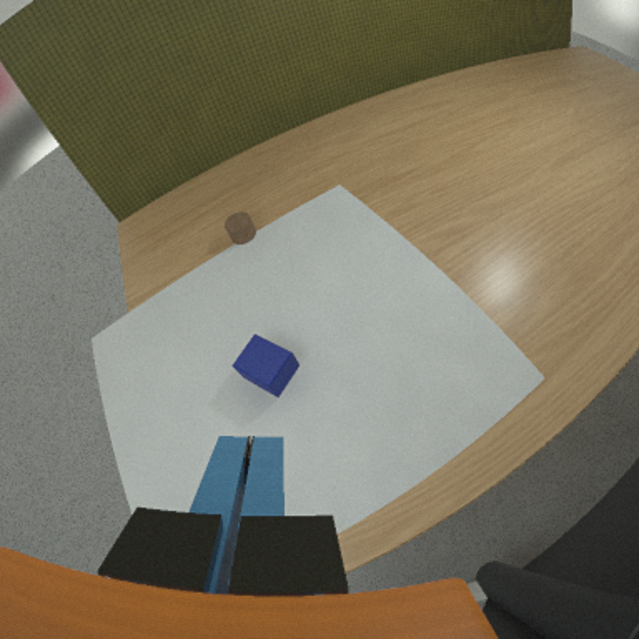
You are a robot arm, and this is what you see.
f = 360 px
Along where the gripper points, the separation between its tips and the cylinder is 364mm.
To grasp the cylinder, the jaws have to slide left.
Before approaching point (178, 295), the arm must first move 131mm left and 48mm up.
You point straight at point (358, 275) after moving 102mm right and 73mm up.
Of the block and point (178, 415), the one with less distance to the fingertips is the block.
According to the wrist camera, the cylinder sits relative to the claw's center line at 138mm up.
